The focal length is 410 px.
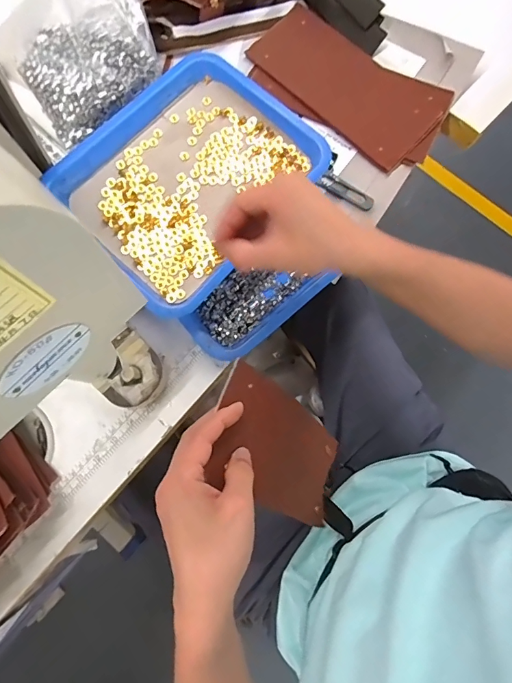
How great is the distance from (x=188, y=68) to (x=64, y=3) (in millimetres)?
139

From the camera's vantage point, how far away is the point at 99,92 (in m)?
0.477

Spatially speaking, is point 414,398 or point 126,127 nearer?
point 126,127

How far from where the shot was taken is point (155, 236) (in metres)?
0.464

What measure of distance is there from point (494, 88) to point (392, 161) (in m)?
0.829

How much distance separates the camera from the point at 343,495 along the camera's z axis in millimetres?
535

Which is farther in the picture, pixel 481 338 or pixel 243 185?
pixel 243 185

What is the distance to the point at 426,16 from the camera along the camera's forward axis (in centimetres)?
93.4

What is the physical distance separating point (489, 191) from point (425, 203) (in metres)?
1.304

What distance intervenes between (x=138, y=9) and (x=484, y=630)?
0.680m

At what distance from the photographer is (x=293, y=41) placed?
53.4 cm

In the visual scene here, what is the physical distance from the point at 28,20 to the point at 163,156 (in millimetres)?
241

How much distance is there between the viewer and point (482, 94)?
1092 millimetres

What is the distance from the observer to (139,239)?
0.461 meters

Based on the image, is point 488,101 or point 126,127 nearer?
point 126,127

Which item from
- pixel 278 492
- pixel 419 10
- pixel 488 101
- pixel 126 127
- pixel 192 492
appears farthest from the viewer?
pixel 488 101

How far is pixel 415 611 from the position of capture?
0.290 meters

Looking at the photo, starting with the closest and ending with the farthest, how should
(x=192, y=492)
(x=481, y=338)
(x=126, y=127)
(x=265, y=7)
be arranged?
(x=192, y=492) → (x=481, y=338) → (x=126, y=127) → (x=265, y=7)

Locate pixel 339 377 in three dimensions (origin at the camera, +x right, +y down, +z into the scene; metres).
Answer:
(0.131, 0.055, 0.645)

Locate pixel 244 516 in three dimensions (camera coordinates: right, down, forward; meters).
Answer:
(-0.009, 0.126, 0.300)

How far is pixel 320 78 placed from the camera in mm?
523

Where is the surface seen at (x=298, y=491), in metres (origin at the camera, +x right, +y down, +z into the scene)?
(0.048, 0.168, 0.465)

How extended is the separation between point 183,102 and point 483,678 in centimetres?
58.1
